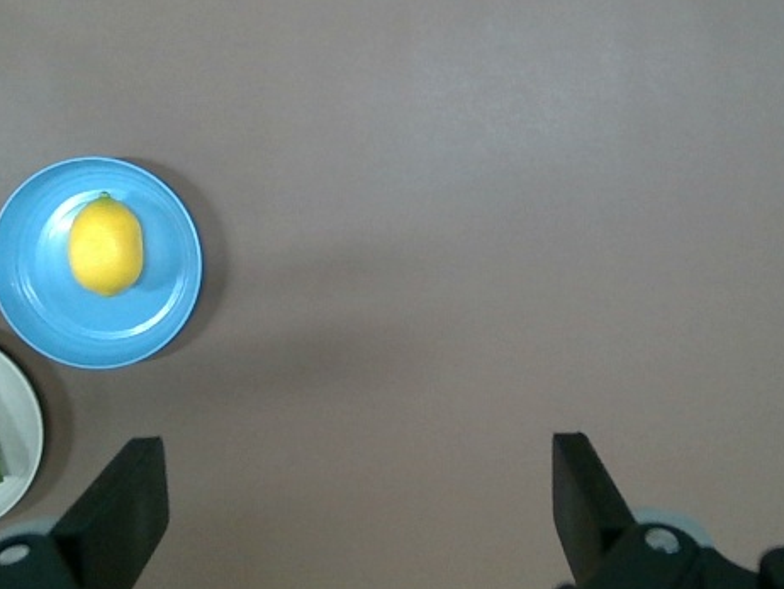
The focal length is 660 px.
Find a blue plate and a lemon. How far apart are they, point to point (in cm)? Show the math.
Blue plate: pixel (78, 328), depth ≈ 61.9 cm
Lemon: pixel (104, 236), depth ≈ 56.7 cm
Difference across the image ≈ 10.2 cm
Depth difference = 61.9 - 56.7 = 5.2 cm
Straight-line distance = √(difference across the image² + depth difference²) = √(10.2² + 5.2²) = 11.4 cm
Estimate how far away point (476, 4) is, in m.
0.618
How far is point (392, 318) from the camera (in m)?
0.630
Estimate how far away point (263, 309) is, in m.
0.630
